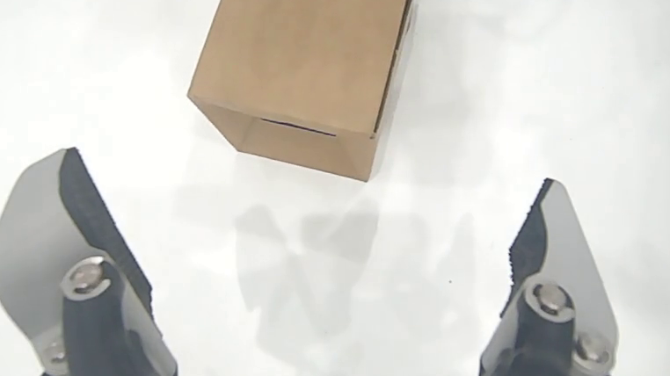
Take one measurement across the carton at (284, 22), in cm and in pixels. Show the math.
Physical size ≈ 8.4 cm
Endpoints: (218, 7), (399, 50)
Size in pixels = √((399 - 218)² + (50 - 7)²) = 186 px
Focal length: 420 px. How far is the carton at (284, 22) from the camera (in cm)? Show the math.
Depth = focal length · physical size / size in pixels = 420 · 8.4 / 186 = 19.0 cm
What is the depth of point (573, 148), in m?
0.247
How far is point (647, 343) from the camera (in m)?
0.216
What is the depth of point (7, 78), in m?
0.274
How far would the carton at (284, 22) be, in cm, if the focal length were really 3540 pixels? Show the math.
Depth = focal length · physical size / size in pixels = 3540 · 8.4 / 186 = 159.9 cm
